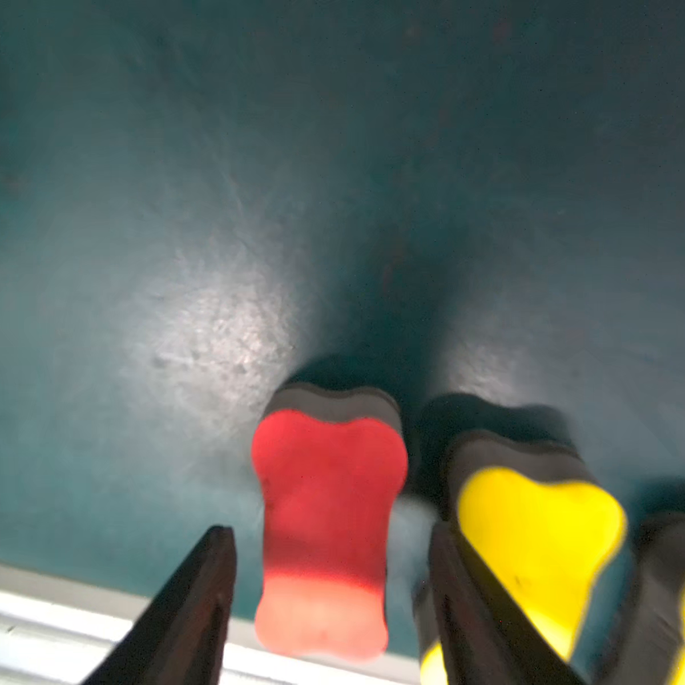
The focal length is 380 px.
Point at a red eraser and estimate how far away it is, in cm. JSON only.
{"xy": [326, 520], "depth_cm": 9.7}
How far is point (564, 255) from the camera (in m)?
0.093
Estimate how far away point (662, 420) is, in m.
0.101
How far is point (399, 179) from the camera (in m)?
0.092
